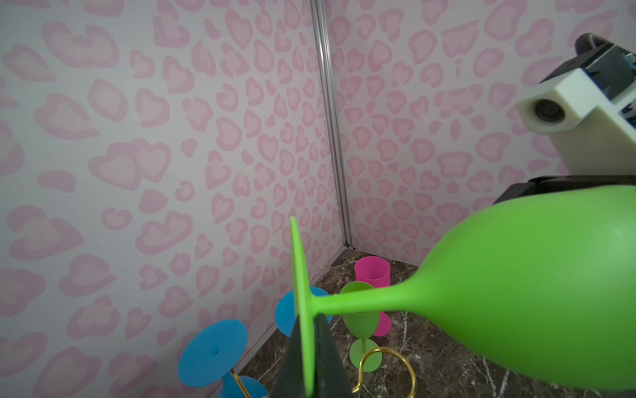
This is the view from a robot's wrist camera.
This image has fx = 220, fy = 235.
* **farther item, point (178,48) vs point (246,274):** point (246,274)
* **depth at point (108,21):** 36 cm
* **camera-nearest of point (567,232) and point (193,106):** point (567,232)
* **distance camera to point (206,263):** 50 cm
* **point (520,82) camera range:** 52 cm
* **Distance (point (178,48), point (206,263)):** 42 cm
